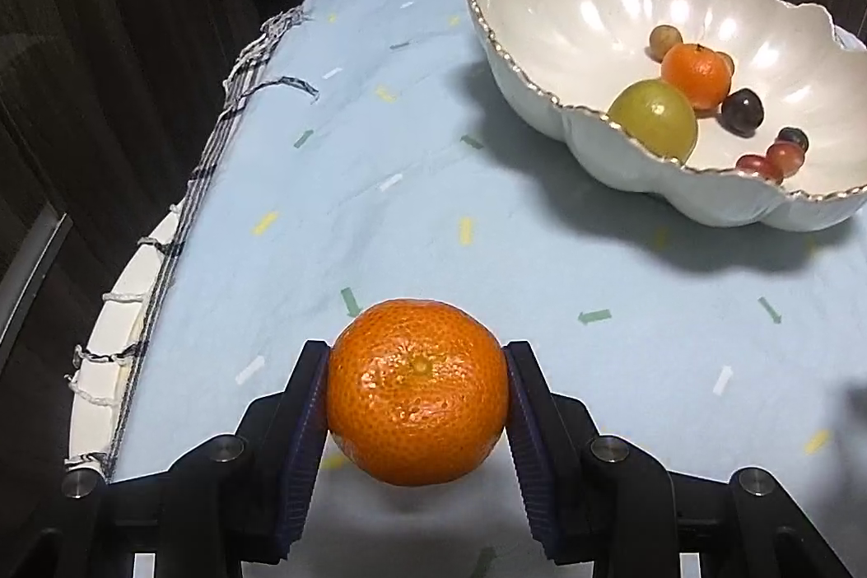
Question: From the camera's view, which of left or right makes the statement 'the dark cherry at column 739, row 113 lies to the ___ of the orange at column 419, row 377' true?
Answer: Right

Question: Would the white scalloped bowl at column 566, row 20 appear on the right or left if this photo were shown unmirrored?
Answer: Right

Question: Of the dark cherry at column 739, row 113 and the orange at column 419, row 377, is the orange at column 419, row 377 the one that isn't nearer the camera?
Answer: No

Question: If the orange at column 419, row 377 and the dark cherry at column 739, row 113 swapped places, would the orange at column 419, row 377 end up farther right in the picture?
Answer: Yes

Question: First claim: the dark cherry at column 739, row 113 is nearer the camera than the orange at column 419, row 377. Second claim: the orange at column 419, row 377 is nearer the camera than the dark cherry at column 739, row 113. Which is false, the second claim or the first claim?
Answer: The first claim

